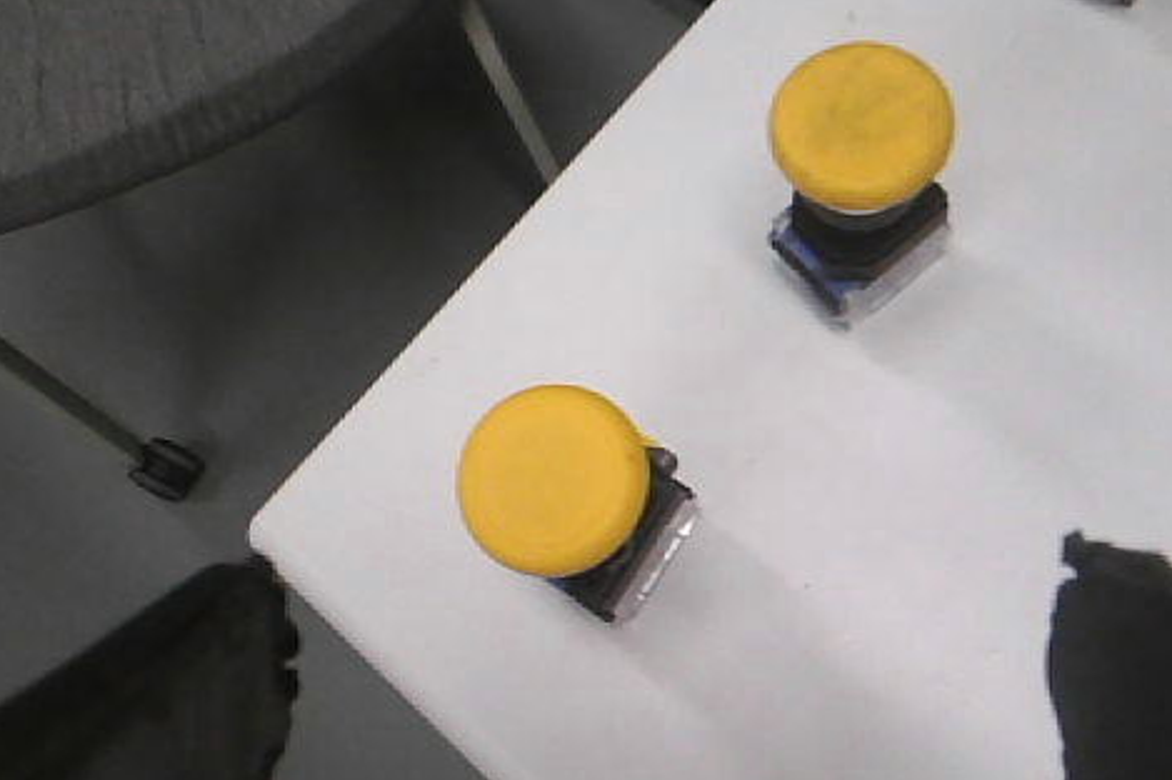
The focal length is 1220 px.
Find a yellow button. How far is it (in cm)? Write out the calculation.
Pixel: (860, 116)
Edge pixels: (770, 127), (953, 127)
Size in the image = 953 - 770 = 183 px
Real size ≈ 3.7 cm
Depth = focal length * real size / size in the image = 1220 * 3.7 / 183 = 24.7 cm
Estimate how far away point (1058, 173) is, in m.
0.323
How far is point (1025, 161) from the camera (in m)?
0.326
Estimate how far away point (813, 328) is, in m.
0.320
